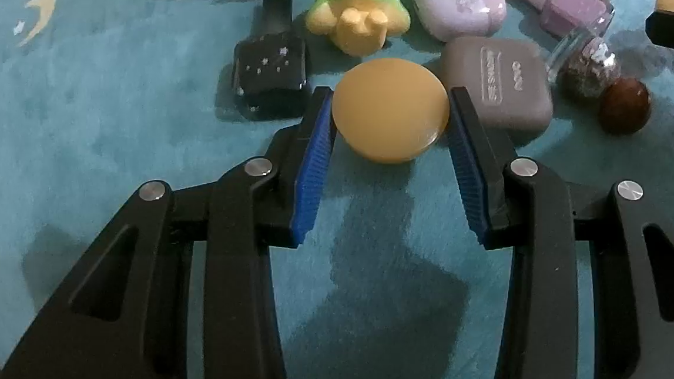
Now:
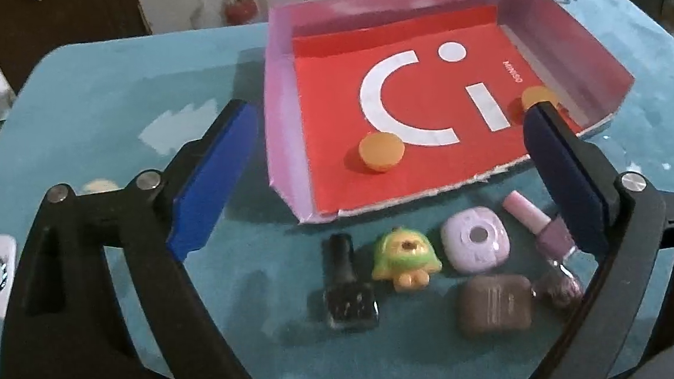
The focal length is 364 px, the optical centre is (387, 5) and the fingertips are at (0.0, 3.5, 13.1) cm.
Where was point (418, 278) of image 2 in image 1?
[371, 19]
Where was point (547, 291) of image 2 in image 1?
[570, 69]
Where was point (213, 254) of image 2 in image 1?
[127, 32]
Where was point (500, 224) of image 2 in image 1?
out of view
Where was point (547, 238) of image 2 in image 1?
[558, 3]
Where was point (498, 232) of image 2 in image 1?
out of view
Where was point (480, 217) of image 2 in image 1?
out of view
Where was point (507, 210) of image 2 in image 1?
out of view
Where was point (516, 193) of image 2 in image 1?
out of view
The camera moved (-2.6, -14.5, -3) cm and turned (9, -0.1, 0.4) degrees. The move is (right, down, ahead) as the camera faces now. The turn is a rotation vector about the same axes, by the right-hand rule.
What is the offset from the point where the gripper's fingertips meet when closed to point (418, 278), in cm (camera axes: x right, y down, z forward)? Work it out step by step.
Same point in image 1: (371, 19)
Lens distortion: too large to triangulate
Depth ~ 18.2 cm
Right of the camera ~ 1.9 cm
Down from the camera ~ 17.4 cm
Offset = (right, down, depth) - fingertips = (1.9, 17.4, 18.2) - (0.0, 3.5, 13.1) = (1.9, 13.9, 5.1) cm
Is that point where the fingertips would close? no
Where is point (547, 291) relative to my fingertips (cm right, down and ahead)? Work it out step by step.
Same point in image 1: (570, 69)
Lens distortion: too large to triangulate
Depth ~ 16.9 cm
Right of the camera ~ 10.8 cm
Down from the camera ~ 19.3 cm
Offset = (right, down, depth) - fingertips = (10.8, 19.3, 16.9) - (0.0, 3.5, 13.1) = (10.8, 15.8, 3.8) cm
Is that point where the fingertips would close? no
